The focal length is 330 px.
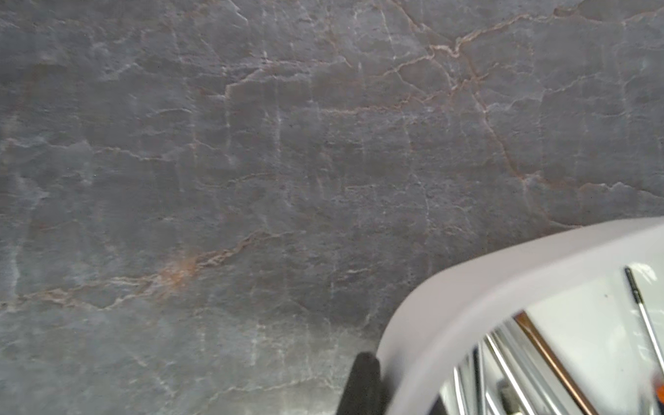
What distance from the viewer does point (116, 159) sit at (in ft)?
0.50

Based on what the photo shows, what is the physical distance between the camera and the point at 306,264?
0.15m

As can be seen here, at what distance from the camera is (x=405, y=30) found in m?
0.15

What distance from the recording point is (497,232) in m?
0.14

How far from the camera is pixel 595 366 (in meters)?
0.13

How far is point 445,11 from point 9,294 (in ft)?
0.71

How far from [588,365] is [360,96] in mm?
146

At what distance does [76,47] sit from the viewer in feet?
0.51

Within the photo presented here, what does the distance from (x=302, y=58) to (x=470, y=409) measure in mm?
155

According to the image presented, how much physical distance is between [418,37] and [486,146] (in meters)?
0.06

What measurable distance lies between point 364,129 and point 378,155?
13mm

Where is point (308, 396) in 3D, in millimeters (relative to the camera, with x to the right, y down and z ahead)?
(-8, 72, 145)

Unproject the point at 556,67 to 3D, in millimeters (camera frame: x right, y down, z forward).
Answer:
(108, -63, 142)

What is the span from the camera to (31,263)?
0.15m

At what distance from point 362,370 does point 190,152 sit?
0.11 m

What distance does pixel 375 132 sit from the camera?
14.6cm

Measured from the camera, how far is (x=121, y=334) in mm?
150

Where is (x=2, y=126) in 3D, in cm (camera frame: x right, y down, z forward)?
(-13.4, -3.2, 15.5)
